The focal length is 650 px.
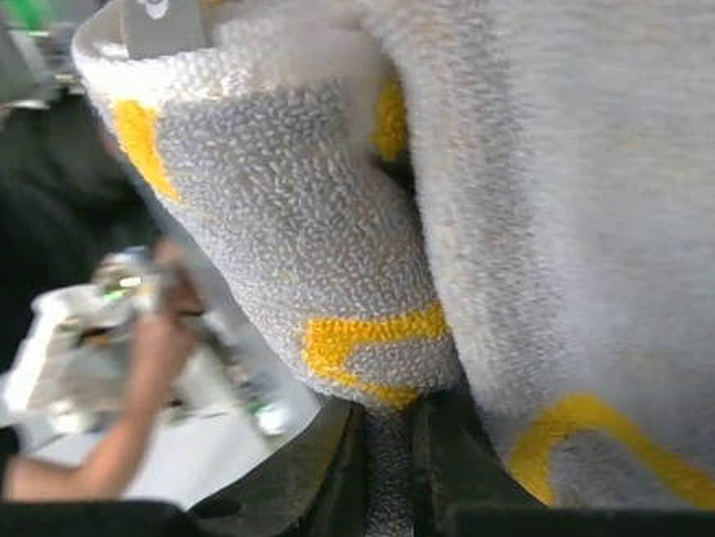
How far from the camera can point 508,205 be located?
3.34 inches

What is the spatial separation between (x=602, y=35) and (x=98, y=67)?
6.5 cm

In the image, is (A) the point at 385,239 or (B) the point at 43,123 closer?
(A) the point at 385,239

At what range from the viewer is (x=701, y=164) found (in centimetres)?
6.1

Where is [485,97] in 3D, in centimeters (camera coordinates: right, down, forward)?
(1.6, -2.1, 7.8)

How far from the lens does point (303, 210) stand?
96 millimetres

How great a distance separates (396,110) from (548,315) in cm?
3.7

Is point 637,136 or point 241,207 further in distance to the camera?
point 241,207

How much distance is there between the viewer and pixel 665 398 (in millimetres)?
83

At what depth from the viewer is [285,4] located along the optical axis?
0.295 feet

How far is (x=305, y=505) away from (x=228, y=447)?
1.199m

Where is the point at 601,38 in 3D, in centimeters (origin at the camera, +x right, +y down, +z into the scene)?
(2.4, -2.3, 6.3)

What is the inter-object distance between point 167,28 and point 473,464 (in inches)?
2.82

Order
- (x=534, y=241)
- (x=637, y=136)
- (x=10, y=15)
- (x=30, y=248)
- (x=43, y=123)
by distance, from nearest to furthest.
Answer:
(x=637, y=136), (x=534, y=241), (x=10, y=15), (x=43, y=123), (x=30, y=248)

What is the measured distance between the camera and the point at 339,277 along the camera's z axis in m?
0.104

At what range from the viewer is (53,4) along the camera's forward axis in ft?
1.695

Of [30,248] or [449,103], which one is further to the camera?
[30,248]

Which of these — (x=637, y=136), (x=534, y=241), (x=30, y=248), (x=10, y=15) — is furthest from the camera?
(x=30, y=248)

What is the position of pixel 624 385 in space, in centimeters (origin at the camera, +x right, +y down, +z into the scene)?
(3.8, 1.7, 8.8)

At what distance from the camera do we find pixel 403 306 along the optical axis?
0.353 feet

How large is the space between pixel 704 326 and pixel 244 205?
0.064m

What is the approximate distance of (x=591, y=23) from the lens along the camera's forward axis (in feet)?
0.208

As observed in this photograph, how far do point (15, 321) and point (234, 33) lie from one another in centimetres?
103.4
